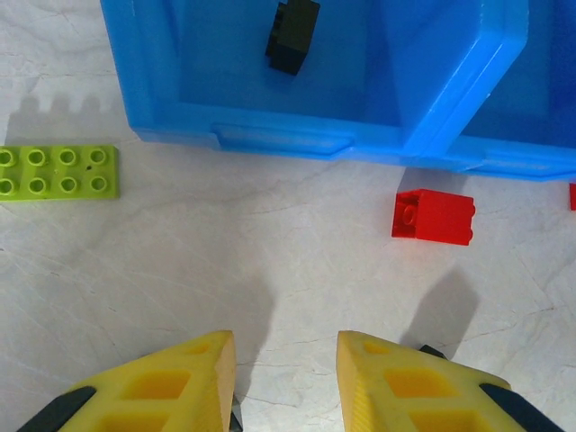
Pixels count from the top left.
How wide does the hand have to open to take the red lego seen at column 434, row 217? Somewhere near 3.2 cm.
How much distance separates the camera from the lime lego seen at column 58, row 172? I'd estimate 20.1 cm.
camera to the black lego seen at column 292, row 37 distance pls Roughly 20.6 cm.
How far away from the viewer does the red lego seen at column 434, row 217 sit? Looks like 22.0 cm.
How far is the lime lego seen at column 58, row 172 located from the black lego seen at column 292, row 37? Close to 15.6 cm.
